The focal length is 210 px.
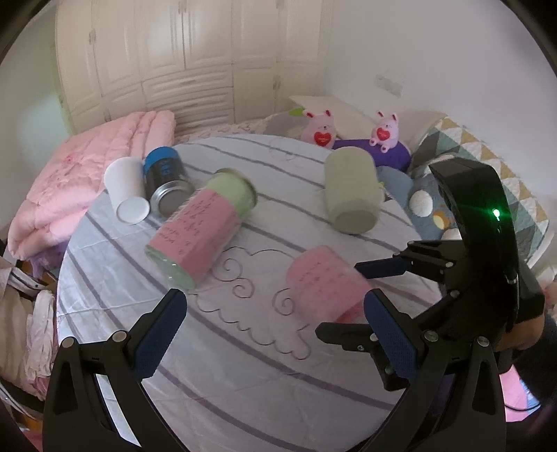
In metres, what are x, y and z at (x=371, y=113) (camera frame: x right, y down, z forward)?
(0.666, -0.787, 1.201)

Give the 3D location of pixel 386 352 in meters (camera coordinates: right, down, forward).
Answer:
(0.050, 0.055, 0.074)

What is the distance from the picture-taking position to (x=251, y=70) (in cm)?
148.5

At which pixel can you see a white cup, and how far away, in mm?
(126, 191), 234 mm

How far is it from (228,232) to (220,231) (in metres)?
0.01

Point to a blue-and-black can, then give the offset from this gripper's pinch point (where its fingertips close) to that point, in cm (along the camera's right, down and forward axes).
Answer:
(166,179), offset (-13.2, -9.6, 10.7)

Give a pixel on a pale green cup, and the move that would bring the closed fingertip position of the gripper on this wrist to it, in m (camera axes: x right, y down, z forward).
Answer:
(352, 195), offset (0.089, -0.073, 0.101)

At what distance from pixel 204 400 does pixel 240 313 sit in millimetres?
96

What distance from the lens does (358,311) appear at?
144 millimetres

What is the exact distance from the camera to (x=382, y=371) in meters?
0.08

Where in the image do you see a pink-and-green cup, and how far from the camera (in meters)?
(201,231), 0.192 meters

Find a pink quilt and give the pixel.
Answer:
(86, 170)

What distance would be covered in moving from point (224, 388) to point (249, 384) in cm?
2.3

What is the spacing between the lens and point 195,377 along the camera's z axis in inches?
5.88

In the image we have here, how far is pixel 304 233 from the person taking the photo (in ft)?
0.87

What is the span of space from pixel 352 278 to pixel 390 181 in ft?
2.18

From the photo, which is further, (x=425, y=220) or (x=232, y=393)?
(x=425, y=220)

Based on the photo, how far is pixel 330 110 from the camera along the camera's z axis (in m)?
1.29

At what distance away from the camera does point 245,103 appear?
1.71 metres

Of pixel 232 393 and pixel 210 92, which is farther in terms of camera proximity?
pixel 210 92

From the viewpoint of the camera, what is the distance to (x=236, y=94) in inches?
63.81

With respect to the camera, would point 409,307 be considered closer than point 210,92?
Yes
